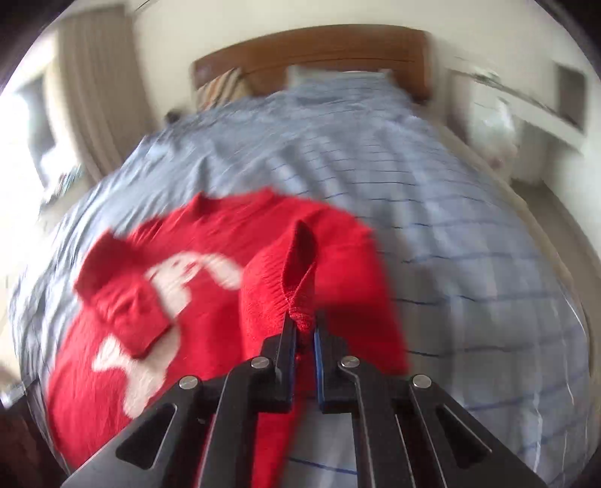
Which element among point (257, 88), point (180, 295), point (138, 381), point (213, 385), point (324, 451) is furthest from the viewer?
point (257, 88)

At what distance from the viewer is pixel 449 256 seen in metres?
0.197

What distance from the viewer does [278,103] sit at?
96.7 centimetres

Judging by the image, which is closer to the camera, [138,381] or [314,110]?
[138,381]

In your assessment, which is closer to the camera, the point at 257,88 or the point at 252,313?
the point at 252,313

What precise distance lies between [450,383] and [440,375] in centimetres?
1.1

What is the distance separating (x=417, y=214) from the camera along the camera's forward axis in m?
0.249

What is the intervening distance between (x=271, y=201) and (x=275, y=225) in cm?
4.9

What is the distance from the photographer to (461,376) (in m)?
0.123

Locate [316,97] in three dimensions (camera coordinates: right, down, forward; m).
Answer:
(0.064, -0.808, 0.963)

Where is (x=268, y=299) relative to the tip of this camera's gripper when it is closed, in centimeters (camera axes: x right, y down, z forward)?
(-2.2, -1.2, 0.3)

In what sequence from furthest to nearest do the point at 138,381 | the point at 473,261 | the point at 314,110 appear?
the point at 314,110 → the point at 473,261 → the point at 138,381

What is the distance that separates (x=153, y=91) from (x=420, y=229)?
2.619 metres

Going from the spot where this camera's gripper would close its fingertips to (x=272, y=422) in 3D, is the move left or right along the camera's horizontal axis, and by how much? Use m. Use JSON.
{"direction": "left", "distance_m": 0.021}

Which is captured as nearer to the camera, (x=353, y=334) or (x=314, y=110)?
(x=353, y=334)

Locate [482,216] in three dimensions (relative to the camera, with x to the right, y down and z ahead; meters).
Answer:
(0.212, -0.050, 0.211)

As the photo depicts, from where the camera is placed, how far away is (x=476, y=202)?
0.755 feet

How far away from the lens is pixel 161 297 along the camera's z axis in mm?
215

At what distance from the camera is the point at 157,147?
816 millimetres

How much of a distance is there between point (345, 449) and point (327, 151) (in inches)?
18.52

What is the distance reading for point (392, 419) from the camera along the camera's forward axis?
0.047 meters

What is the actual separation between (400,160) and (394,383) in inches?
15.70

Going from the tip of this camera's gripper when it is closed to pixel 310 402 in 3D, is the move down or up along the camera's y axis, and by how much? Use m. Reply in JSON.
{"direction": "down", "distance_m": 0.064}

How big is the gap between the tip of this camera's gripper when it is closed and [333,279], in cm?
6.0

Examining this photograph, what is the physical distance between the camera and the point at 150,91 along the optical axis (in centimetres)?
148.7

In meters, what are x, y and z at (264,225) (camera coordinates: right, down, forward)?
(-0.046, -0.038, 0.268)

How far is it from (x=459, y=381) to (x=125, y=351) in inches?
11.76
